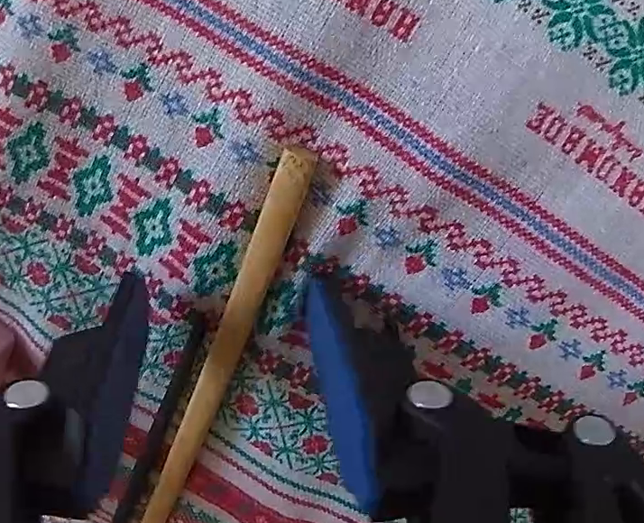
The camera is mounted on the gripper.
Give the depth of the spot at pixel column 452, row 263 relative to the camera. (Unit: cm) Looks like 12.3 centimeters.
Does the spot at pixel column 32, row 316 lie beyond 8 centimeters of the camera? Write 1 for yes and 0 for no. 1
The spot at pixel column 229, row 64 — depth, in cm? About 10.8 centimeters.
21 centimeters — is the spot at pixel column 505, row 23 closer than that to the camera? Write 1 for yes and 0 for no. 1
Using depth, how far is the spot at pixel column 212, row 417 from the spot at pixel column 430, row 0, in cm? I'd say 11.5 centimeters.
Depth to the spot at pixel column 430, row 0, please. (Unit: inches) I'd estimate 4.0 inches.
